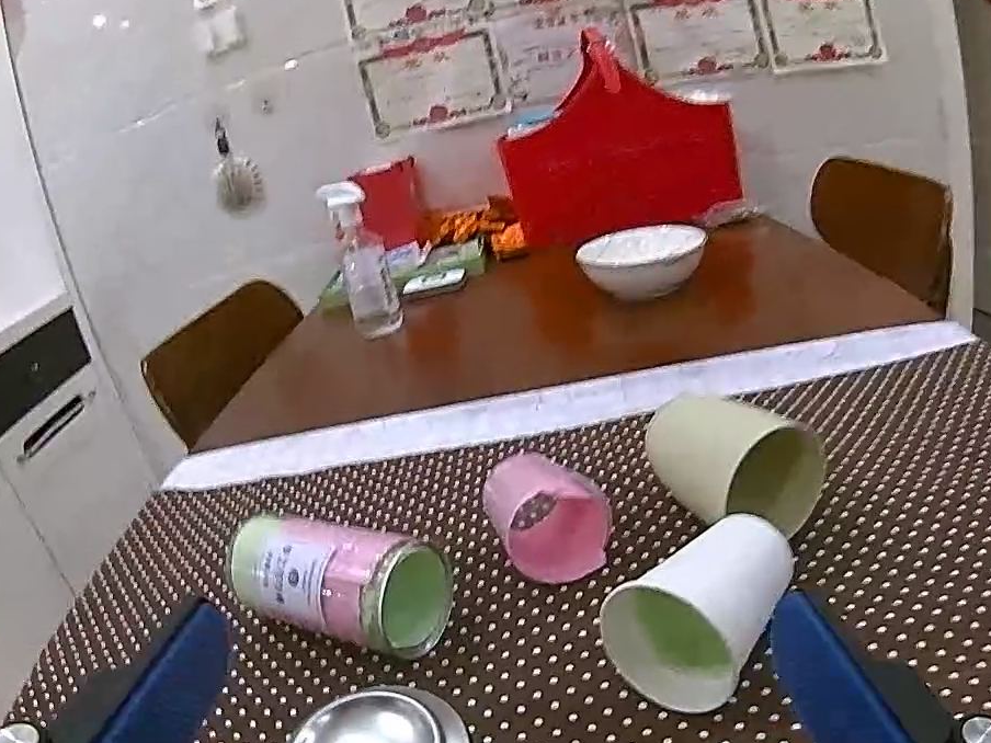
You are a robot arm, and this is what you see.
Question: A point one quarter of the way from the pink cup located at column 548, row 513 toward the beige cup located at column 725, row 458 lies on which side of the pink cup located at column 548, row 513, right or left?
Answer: Right.

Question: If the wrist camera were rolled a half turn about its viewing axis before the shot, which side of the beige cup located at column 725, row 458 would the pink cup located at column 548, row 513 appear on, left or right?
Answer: Right.

